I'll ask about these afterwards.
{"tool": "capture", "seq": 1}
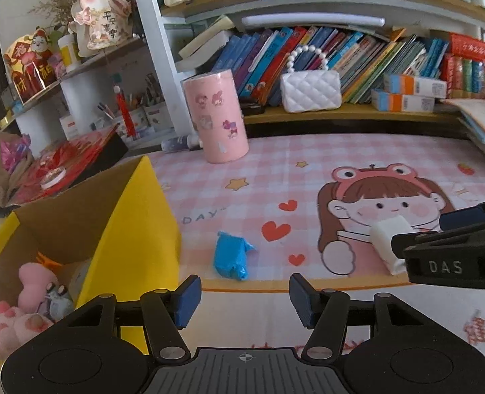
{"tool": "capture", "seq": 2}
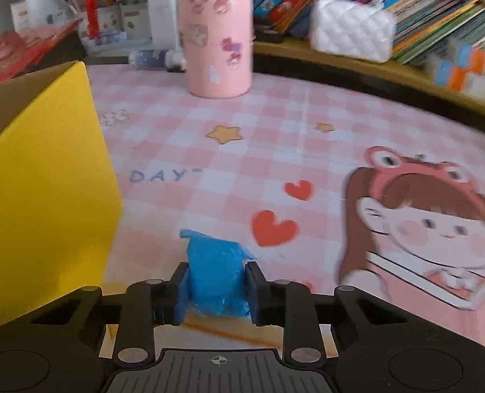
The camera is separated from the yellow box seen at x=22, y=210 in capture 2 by 9.2 centimetres.
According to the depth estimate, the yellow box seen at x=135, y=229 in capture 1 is 18.3 centimetres from the camera.
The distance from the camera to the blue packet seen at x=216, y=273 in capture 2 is 13.2 centimetres.
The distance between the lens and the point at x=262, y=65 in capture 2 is 42.8 centimetres.
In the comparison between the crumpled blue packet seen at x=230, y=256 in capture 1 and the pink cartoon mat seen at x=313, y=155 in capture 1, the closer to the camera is the crumpled blue packet.
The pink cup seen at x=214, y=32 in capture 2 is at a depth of 28.9 centimetres.
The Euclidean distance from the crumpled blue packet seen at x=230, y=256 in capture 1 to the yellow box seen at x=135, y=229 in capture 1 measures 9.5 centimetres.
